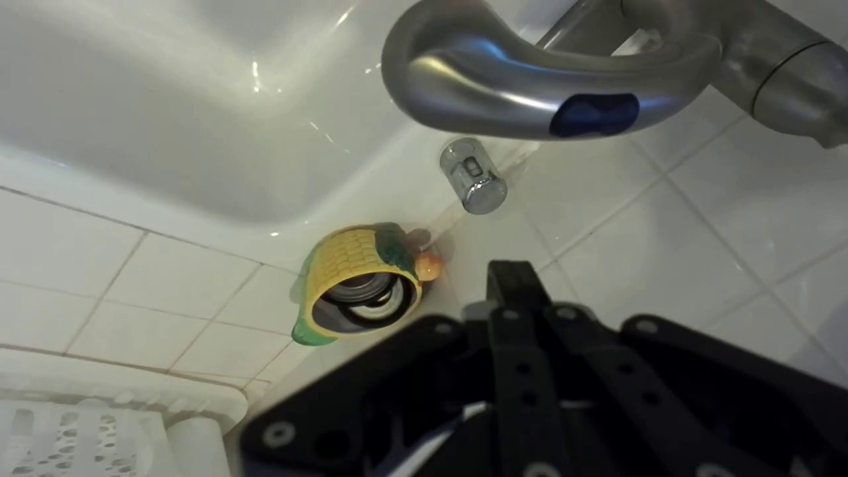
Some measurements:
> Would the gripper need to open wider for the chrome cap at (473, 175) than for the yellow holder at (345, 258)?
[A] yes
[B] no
B
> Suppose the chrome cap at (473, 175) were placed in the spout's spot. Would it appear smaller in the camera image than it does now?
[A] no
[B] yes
A
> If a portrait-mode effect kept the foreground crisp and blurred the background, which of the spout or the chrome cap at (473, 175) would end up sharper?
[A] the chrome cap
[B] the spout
B
